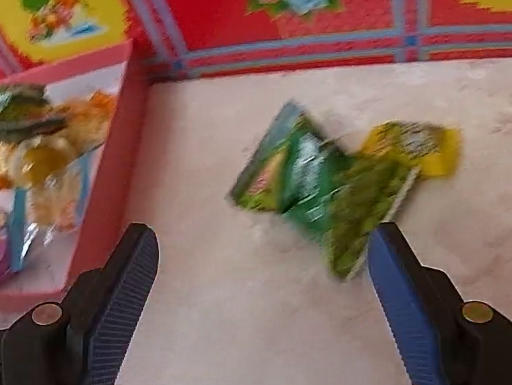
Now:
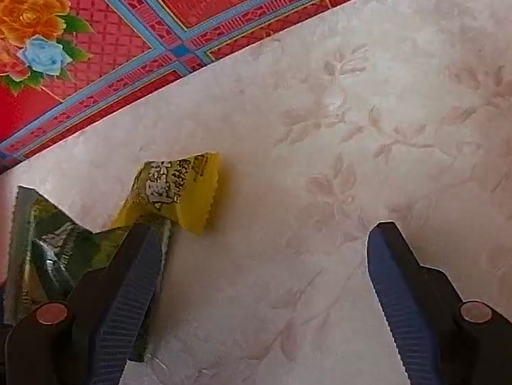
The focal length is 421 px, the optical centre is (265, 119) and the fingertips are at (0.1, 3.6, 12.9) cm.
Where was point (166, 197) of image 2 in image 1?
[422, 150]
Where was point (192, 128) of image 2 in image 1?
[419, 101]
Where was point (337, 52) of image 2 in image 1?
out of view
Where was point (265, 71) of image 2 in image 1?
[481, 80]
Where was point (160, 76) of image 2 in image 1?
[379, 54]
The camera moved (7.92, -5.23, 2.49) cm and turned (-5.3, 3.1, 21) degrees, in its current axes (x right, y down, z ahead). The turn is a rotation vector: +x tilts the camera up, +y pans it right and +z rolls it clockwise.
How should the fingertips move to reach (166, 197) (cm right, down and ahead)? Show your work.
Same point in image 1: (422, 150)
Lens distortion: small
Without the rotation = (422, 150) rotated by (5.3, -3.1, -21) degrees = (391, 58)
Shift in x = 391 - 166 = 225 px
Pixels from centre = 391 - 265 = 126 px
Depth = (focal length * move right - pixels from centre * move ahead) / shift = (421 * 7.92 - 126 * 2.49) / 225 = (3334.32 - 313.74) / 225 = 3020.58 / 225 = 13.4 cm
Right of the camera = (x - centre x) * depth / focal length = (166 - 265) * 13.4 / 421 = -3.2 cm
Down from the camera = (y - centre y) * depth / focal length = (197 - 119) * 13.4 / 421 = 2.5 cm
From the fingertips = (right, down, depth) - fingertips = (-3.2, 2.5, 13.4) - (0.1, 3.6, 12.9) = (-3.3, -1.1, 0.5) cm
Between the fingers? maybe
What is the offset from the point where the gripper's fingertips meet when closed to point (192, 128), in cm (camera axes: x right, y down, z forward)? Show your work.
Same point in image 1: (419, 101)
Lens distortion: small
Without the rotation = (419, 101) rotated by (5.3, -3.1, -21) degrees = (373, 13)
Shift in x = 373 - 192 = 181 px
Pixels from centre = 373 - 265 = 108 px
Depth = (focal length * move right - pixels from centre * move ahead) / shift = (421 * 7.92 - 108 * 2.49) / 181 = (3334.32 - 268.92) / 181 = 3065.4 / 181 = 16.9 cm
Right of the camera = (x - centre x) * depth / focal length = (192 - 265) * 16.9 / 421 = -2.9 cm
Down from the camera = (y - centre y) * depth / focal length = (128 - 119) * 16.9 / 421 = 0.4 cm
From the fingertips = (right, down, depth) - fingertips = (-2.9, 0.4, 16.9) - (0.1, 3.6, 12.9) = (-3.0, -3.2, 4.0) cm
Between the fingers? no
